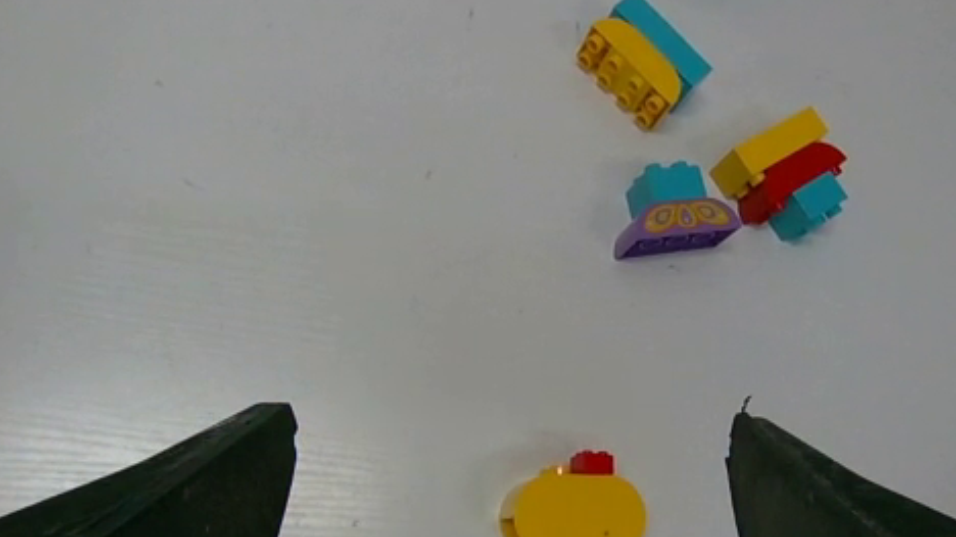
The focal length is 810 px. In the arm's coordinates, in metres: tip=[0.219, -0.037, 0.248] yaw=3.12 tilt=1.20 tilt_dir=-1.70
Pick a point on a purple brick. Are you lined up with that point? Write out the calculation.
Purple brick: at (699, 223)
Spot straight below the gripper: (385, 522)
Gap right in the picture ≈ 0.149 m
Gap up in the picture ≈ 0.155 m
Picture right, in the arm's axes = (cos(yaw), sin(yaw)) = (cos(3.12), sin(3.12)) = (-1.000, 0.022)
Picture up, in the arm's axes = (-sin(yaw), cos(yaw)) = (-0.022, -1.000)
Move = gap right × picture right + gap up × picture up = 0.149 × (-1.000, 0.022) + 0.155 × (-0.022, -1.000) = (-0.152, -0.152) m
New position = tip + move = (0.219, -0.037) + (-0.152, -0.152) = (0.067, -0.189) m
Distance to move = √((-0.152)² + (-0.152)²) = 0.215 m
Lined up (within 0.02 m)? 0.215 ≥ 0.02, so no
